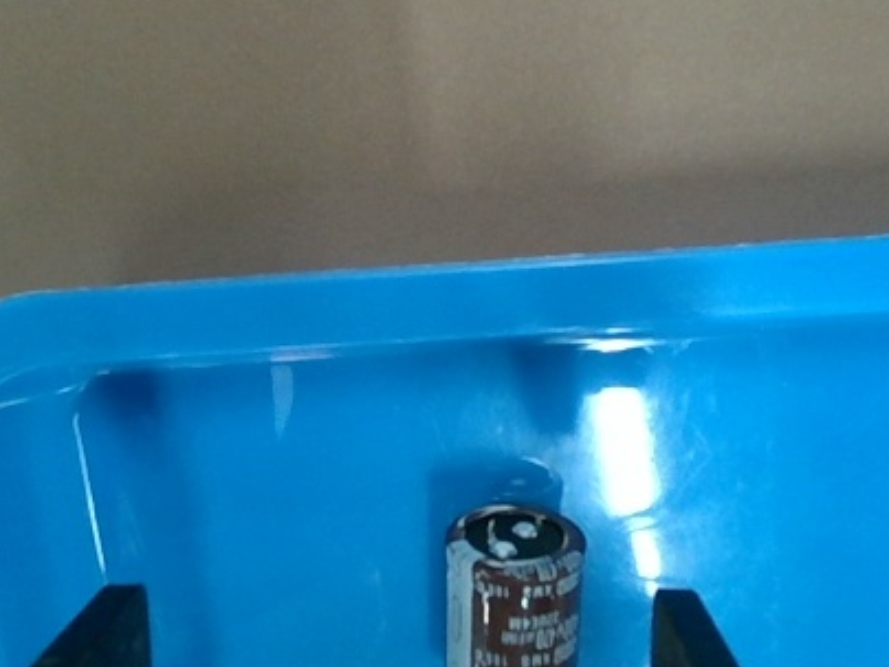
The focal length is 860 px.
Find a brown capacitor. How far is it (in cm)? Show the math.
Pixel: (513, 632)
Opposite edges: (447, 631), (579, 631)
Span in pixels = 579 − 447 = 132 px
Physical span ≈ 2.7 cm
Distance = focal length × physical span ÷ span in pixels = 860 × 2.7 ÷ 132 = 17.6 cm
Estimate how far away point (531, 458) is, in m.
0.195
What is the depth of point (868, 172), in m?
0.183
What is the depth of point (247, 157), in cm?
18.1
